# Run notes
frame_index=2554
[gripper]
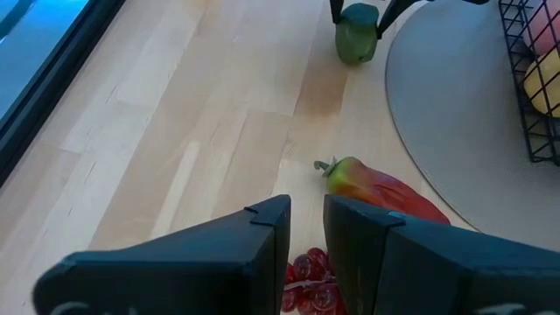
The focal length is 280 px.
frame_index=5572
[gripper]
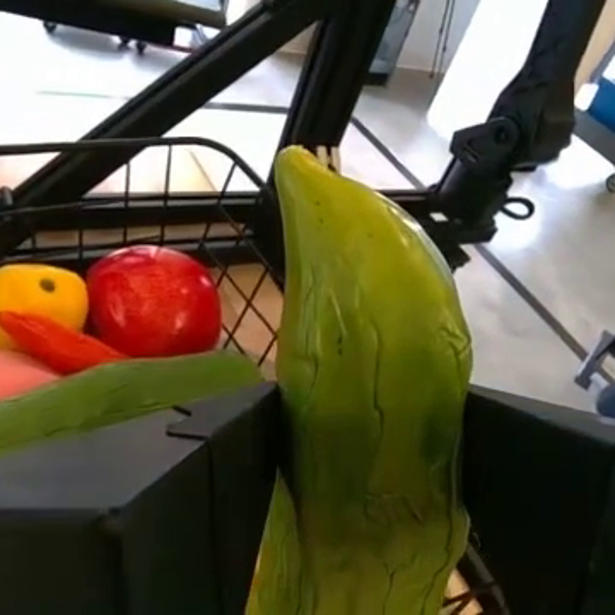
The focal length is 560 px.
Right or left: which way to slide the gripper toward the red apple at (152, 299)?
Left.
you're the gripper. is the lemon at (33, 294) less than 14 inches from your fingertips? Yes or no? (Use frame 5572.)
Yes.
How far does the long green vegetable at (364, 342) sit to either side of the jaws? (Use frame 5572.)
0.1 inches to the left.
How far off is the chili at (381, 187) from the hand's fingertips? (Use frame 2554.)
Around 6.3 inches.
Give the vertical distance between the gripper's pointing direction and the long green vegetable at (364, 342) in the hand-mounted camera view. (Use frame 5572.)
0.7 inches up.
